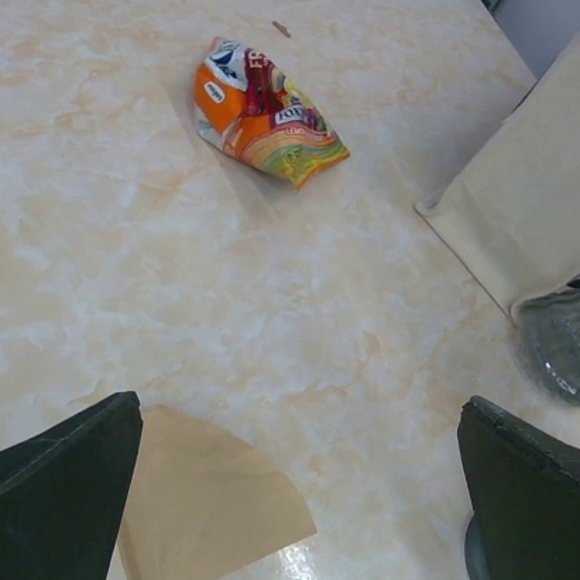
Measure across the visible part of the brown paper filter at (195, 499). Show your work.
Actual span ≈ 10.8 cm
Edge pixels: (154, 409), (228, 572)
Span in the image = √((228 − 154)² + (572 − 409)²) = 179 px
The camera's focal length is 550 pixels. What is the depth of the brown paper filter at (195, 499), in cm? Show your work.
Distance = focal length × actual span / span in the image = 550 × 10.8 / 179 = 33.2 cm
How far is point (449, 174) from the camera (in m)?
0.565
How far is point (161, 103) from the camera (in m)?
0.469
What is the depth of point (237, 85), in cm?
43.9
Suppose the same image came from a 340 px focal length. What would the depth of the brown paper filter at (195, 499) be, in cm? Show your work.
Distance = focal length × actual span / span in the image = 340 × 10.8 / 179 = 20.5 cm
